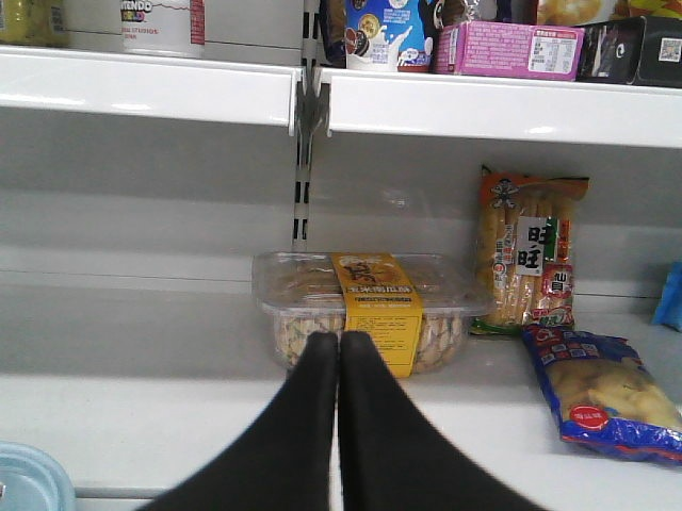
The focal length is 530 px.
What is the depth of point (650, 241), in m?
0.715
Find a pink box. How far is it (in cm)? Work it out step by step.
Pixel: (480, 48)
Edge pixels: (438, 46), (578, 54)
Span in the image = √((578 - 438)² + (54 - 46)²) = 140 px
Physical span ≈ 9.7 cm
Distance = focal length · physical span / span in the image = 530 · 9.7 / 140 = 36.7 cm
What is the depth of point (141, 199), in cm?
66.5
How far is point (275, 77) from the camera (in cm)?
29.2
